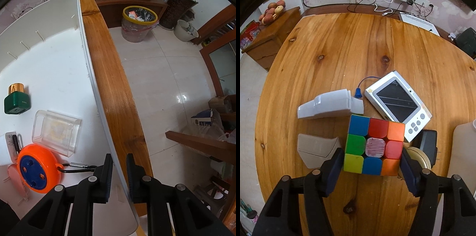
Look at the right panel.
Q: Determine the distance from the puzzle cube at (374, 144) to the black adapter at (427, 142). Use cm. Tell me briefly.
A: roughly 8.9 centimeters
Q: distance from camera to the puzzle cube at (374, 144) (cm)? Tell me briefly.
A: It's about 10.0 centimeters away.
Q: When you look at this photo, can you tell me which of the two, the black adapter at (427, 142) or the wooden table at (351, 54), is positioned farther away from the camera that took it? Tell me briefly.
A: The wooden table, it's more distant.
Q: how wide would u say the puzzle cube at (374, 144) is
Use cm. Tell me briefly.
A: About 5.3 centimeters.
